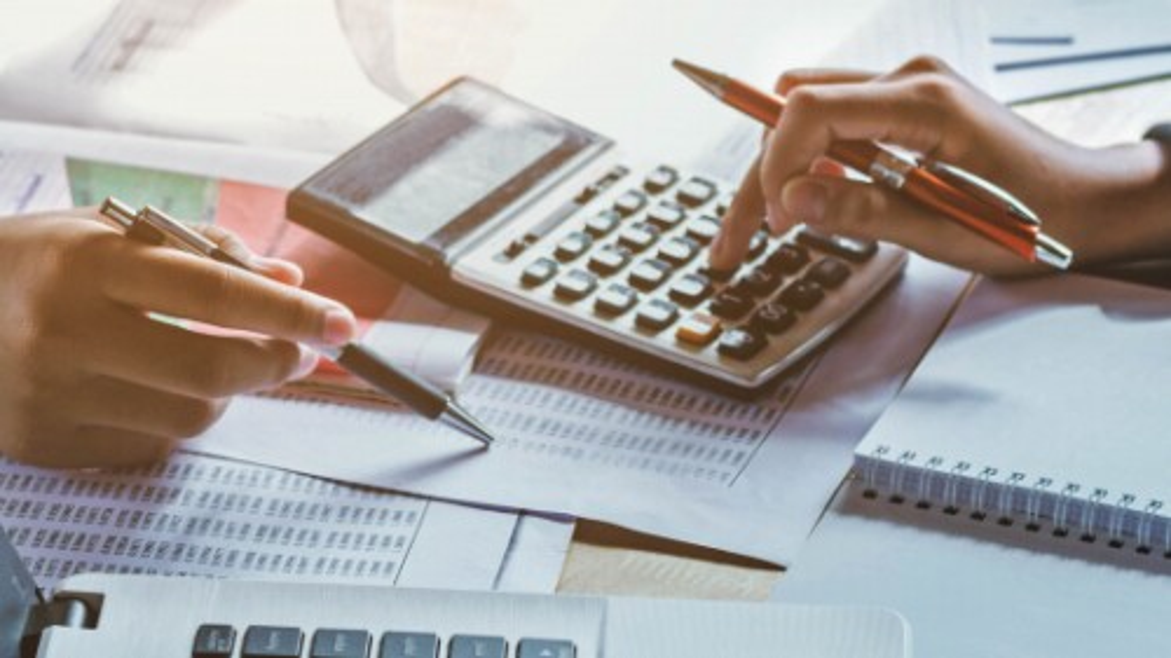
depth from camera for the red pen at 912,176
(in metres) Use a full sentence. The depth of the red pen at 912,176 is 0.79 m.
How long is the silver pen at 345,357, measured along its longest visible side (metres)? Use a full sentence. Based on the photo, the length of the silver pen at 345,357 is estimated at 0.13 m.
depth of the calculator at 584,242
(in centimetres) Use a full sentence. The calculator at 584,242 lies at roughly 80 cm from the camera.
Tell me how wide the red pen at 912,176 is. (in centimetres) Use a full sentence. The width of the red pen at 912,176 is 1 cm.
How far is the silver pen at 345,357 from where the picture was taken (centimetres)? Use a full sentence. The estimated depth of the silver pen at 345,357 from the camera is 74 cm.
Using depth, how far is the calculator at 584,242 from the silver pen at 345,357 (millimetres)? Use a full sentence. The estimated distance from the silver pen at 345,357 to the calculator at 584,242 is 96 mm.
